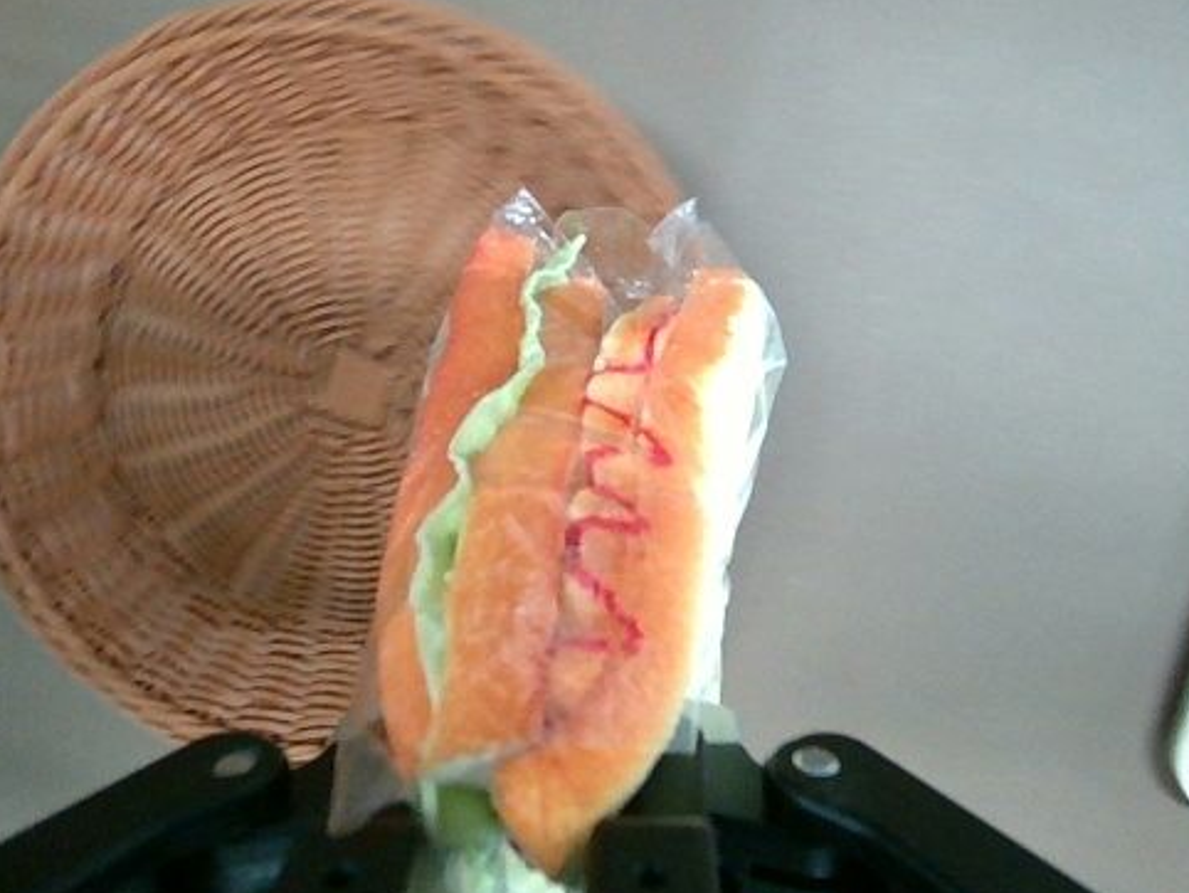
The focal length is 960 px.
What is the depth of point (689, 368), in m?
0.131
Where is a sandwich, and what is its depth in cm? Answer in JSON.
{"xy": [578, 534], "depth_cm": 11.3}
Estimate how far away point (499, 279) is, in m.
0.155
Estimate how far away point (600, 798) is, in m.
0.096
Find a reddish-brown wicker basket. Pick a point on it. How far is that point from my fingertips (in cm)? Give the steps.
Where the fingertips would meet: at (559, 655), depth ≈ 16.3 cm
Reddish-brown wicker basket: at (208, 361), depth ≈ 38.6 cm
Forward = object depth - fingertip depth = 38.6 - 16.3 = 22.3 cm
Right of the fingertips ≈ -15.9 cm
Down from the fingertips ≈ -4.7 cm
Straight-line distance = sqrt(forward^2 + right^2 + down^2) = sqrt(22.3^2 + (-15.9)^2 + (-4.7)^2) = 27.8 cm
